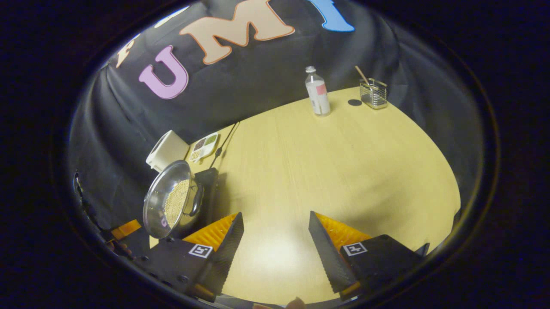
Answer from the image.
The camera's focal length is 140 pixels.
Q: ok so the spot at (288, 191) and the cooktop at pixel (210, 180), which one is further away from the camera in this shot
Reply in plain English.
A: It would be the cooktop at pixel (210, 180).
Q: Work out how far the bottle at pixel (317, 92) is from the camera's viewpoint. Reply in plain English.
A: Looks like 35.7 cm.
Q: From where the camera sits, does the spot at (215, 180) lie nearer than the spot at (166, 158)? (Y/N)
A: Y.
Q: What's the straight distance from the cooktop at pixel (210, 180) over to the bottle at pixel (317, 92)? Reply in plain English.
A: That's roughly 42.7 cm.
Q: How much depth separates the spot at (281, 80) from the spot at (191, 122)? Reply in plain English.
A: Roughly 9.3 cm farther from the camera.
Q: How far does the pot at pixel (169, 205) lie from the point of view of this shot? Reply in plain English.
A: Around 31.8 cm.
